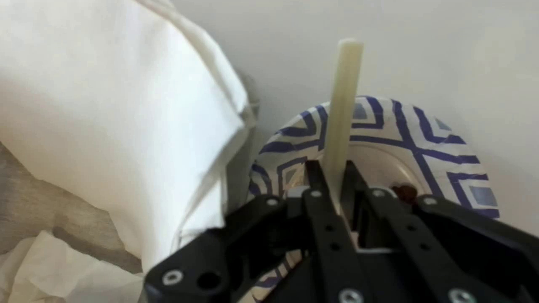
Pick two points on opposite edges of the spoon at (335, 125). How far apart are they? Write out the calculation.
Actual size ≈ 1.1 cm
Edges: (327, 124), (350, 127)
Apparent size = √((350 − 327)² + (127 − 124)²) = 23 px
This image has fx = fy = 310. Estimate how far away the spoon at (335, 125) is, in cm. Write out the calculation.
Depth = focal length × actual size / apparent size = 310 × 1.1 / 23 = 14.8 cm
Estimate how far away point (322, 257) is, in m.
0.083
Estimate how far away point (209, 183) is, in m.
0.106
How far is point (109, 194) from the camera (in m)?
0.169
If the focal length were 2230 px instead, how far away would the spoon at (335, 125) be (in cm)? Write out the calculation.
Depth = focal length × actual size / apparent size = 2230 × 1.1 / 23 = 106.7 cm
